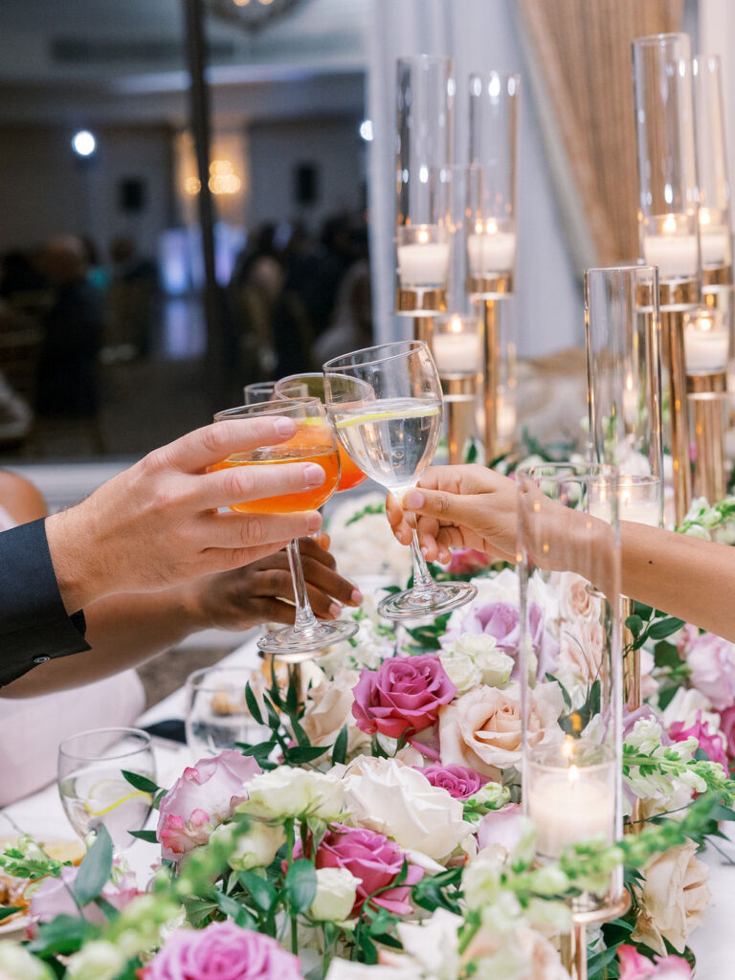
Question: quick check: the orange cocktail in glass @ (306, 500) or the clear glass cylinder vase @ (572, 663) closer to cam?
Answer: When the orange cocktail in glass @ (306, 500) and the clear glass cylinder vase @ (572, 663) are compared by distance to the camera, the closer is the clear glass cylinder vase.

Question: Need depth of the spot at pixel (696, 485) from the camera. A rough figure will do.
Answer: The camera sees the spot at pixel (696, 485) at a depth of 160 centimetres.

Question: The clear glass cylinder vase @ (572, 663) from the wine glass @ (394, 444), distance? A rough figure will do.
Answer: The actual distance between the clear glass cylinder vase @ (572, 663) and the wine glass @ (394, 444) is close to 30 centimetres.

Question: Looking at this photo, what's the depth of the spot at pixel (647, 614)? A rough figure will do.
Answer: The spot at pixel (647, 614) has a depth from the camera of 113 centimetres.

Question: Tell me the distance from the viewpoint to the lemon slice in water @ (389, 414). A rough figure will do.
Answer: In camera coordinates, the lemon slice in water @ (389, 414) has a depth of 111 centimetres.

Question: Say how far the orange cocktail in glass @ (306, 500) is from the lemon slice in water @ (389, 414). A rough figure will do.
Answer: Straight-line distance, the orange cocktail in glass @ (306, 500) to the lemon slice in water @ (389, 414): 8 centimetres.

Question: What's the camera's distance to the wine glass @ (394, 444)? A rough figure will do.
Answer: The wine glass @ (394, 444) has a depth from the camera of 113 centimetres.

